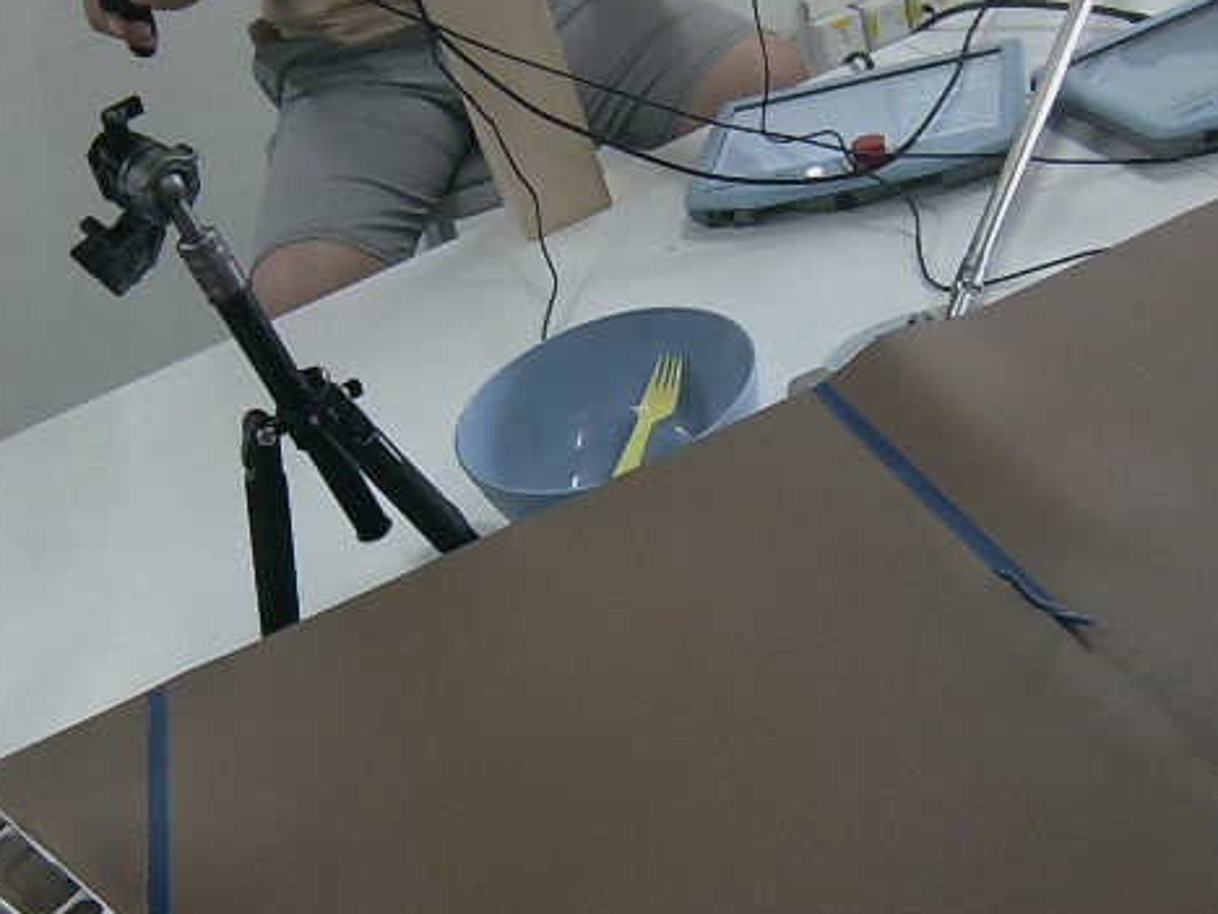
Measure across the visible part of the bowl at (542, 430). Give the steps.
True size ≈ 19.5 cm
Edges: (462, 461), (745, 335)
Apparent size = sqrt((745 - 462)^2 + (461 - 335)^2) = 310 px
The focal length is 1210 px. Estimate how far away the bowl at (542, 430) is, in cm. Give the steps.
Depth = focal length * true size / apparent size = 1210 * 19.5 / 310 = 76.1 cm
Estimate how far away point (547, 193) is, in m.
1.158
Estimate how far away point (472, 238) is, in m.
1.235
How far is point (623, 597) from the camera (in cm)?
59.4
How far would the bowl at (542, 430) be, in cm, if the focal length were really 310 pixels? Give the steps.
Depth = focal length * true size / apparent size = 310 * 19.5 / 310 = 19.5 cm
